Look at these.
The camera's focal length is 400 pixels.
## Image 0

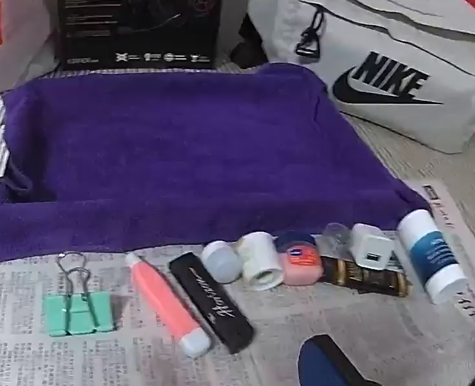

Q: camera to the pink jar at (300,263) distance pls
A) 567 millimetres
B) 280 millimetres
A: B)
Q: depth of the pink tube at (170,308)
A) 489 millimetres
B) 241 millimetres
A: B)
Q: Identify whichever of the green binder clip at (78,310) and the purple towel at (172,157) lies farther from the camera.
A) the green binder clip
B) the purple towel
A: B)
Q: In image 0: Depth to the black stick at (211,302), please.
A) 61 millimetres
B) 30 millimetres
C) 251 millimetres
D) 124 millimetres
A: C)
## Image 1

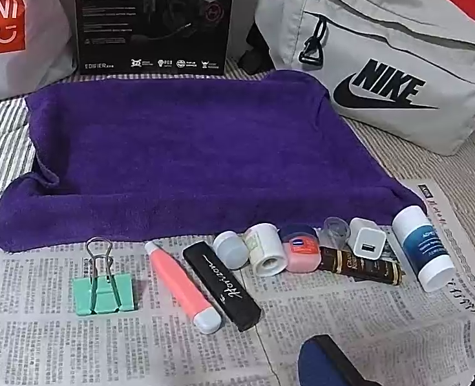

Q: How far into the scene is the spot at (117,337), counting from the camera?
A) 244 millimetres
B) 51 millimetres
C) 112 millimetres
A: A)
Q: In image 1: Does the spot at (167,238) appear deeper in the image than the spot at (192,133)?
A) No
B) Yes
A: A)
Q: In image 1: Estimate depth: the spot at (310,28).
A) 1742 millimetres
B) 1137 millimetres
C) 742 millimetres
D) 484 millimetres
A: D)
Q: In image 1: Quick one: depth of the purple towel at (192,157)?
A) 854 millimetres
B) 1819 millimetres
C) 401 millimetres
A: C)
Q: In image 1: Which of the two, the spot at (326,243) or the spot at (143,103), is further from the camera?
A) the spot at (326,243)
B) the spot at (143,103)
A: B)
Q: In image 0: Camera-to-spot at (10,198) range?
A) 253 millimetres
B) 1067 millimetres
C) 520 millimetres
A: A)
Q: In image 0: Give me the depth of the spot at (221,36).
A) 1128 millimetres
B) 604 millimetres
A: B)
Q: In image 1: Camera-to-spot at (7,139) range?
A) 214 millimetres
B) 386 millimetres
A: B)
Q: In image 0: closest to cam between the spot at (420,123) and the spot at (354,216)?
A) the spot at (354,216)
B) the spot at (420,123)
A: A)
